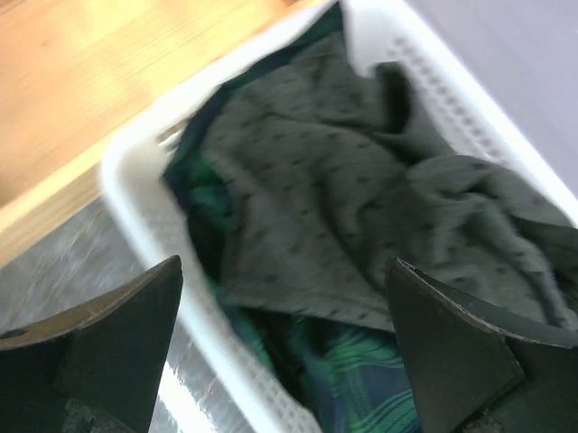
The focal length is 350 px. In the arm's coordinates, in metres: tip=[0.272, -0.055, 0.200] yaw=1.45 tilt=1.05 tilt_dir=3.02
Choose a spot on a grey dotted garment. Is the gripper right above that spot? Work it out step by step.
Grey dotted garment: at (361, 207)
Spot straight below the gripper: (283, 268)
Offset right in the image ≈ 0.048 m
Offset up in the image ≈ 0.037 m
Image right, in the arm's axes = (cos(yaw), sin(yaw)) = (cos(1.45), sin(1.45)) = (0.121, 0.993)
Image up, in the arm's axes = (-sin(yaw), cos(yaw)) = (-0.993, 0.121)
Move = offset right × image right + offset up × image up = 0.048 × (0.121, 0.993) + 0.037 × (-0.993, 0.121) = (-0.031, 0.052) m
New position = tip + move = (0.272, -0.055) + (-0.031, 0.052) = (0.241, -0.003) m
Distance to move = √((-0.031)² + 0.052²) = 0.061 m
Lined up (within 0.02 m)? 0.061 ≥ 0.02, so no
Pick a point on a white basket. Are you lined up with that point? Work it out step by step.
White basket: at (149, 225)
Spot straight below the gripper: (283, 268)
Offset right in the image ≈ -0.090 m
Offset up in the image ≈ 0.031 m
Image right, in the arm's axes = (cos(yaw), sin(yaw)) = (cos(1.45), sin(1.45)) = (0.121, 0.993)
Image up, in the arm's axes = (-sin(yaw), cos(yaw)) = (-0.993, 0.121)
Move = offset right × image right + offset up × image up = -0.090 × (0.121, 0.993) + 0.031 × (-0.993, 0.121) = (-0.042, -0.086) m
New position = tip + move = (0.272, -0.055) + (-0.042, -0.086) = (0.230, -0.141) m
Distance to move = √((-0.042)² + (-0.086)²) = 0.096 m
Lined up (within 0.02 m)? 0.096 ≥ 0.02, so no
